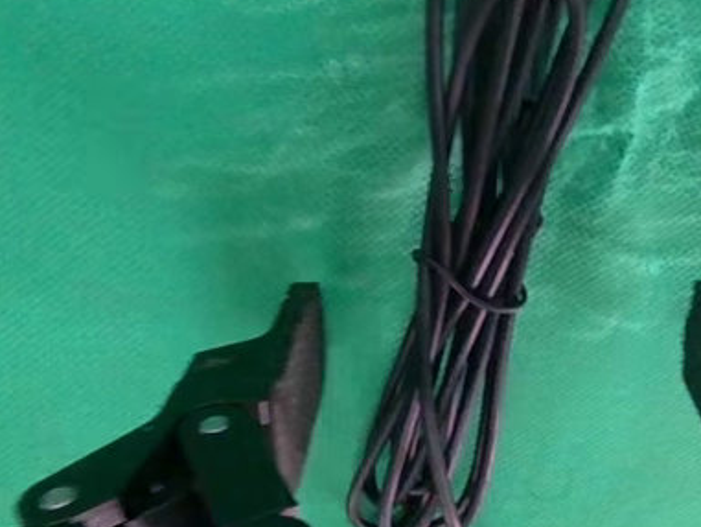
Question: I want to know how far the point at (52, 330) is from the camera. Answer in mm. Digits only.
Answer: 179

Question: What's the distance to the point at (390, 185) from the camera position in mm? Digits only.
Answer: 167

Question: How far is the point at (569, 70) away from the point at (540, 332) in mm? Digits only.
Answer: 62

Question: Of the point at (569, 70) and the point at (540, 332), which is a longer way from the camera?
Answer: point at (540, 332)

